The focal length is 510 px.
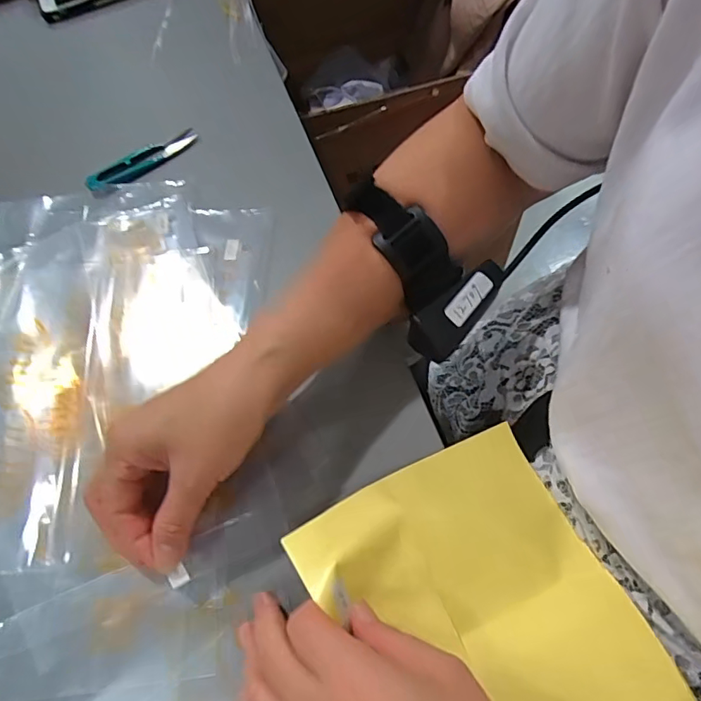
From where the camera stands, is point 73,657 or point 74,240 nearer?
point 73,657

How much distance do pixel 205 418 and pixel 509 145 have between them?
0.238 meters

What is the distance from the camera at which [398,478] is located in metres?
0.315

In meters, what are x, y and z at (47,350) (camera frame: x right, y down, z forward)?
(-0.222, 0.000, 0.372)

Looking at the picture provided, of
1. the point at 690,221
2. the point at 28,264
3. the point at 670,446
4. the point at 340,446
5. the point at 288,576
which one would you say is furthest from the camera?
the point at 28,264

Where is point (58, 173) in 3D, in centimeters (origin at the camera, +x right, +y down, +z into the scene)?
(-35.4, -21.5, 61.7)

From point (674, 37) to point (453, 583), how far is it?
0.278m

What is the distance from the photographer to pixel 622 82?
9.28 inches

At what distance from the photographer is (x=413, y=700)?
21.0cm

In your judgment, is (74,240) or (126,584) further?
(74,240)

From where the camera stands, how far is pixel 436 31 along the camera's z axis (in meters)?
0.857

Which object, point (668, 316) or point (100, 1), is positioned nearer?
point (668, 316)

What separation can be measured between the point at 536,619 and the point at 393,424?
0.456 feet

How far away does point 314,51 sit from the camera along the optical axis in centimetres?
93.6

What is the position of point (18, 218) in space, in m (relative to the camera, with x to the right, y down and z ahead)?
(-0.271, -0.108, 0.415)

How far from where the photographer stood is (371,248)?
29.9cm

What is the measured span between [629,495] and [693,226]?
0.486ft

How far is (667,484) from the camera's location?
240 millimetres

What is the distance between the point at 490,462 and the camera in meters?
0.328

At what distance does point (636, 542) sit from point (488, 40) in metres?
0.715

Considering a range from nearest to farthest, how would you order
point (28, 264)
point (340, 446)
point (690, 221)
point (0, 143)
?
1. point (690, 221)
2. point (340, 446)
3. point (28, 264)
4. point (0, 143)

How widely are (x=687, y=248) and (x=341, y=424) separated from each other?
22.2 centimetres

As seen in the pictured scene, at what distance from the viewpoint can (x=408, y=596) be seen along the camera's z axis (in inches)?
11.09
